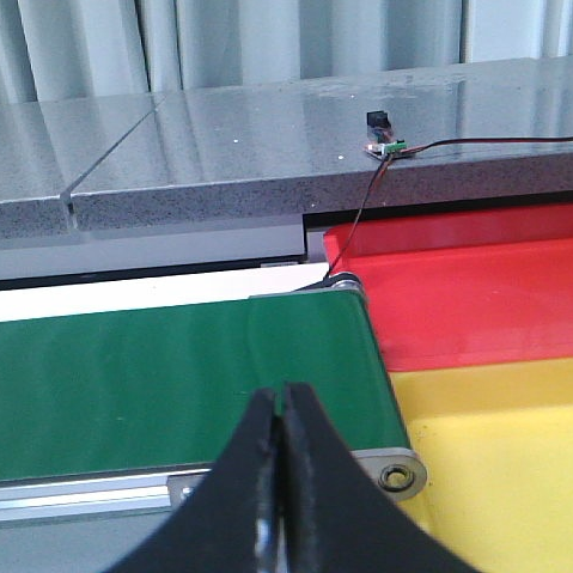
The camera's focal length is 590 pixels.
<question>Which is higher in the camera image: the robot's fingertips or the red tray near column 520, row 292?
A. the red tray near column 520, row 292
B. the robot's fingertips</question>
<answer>A</answer>
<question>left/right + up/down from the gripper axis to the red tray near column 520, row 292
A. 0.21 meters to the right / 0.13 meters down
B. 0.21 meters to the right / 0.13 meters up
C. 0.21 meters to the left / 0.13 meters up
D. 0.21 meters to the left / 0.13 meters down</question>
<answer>A</answer>
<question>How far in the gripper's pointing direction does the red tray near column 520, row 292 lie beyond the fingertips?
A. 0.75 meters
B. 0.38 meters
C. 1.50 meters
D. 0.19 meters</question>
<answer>B</answer>
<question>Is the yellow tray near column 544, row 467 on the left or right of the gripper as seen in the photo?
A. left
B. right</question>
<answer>B</answer>
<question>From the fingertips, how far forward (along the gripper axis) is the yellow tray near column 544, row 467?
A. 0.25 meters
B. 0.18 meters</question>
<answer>B</answer>
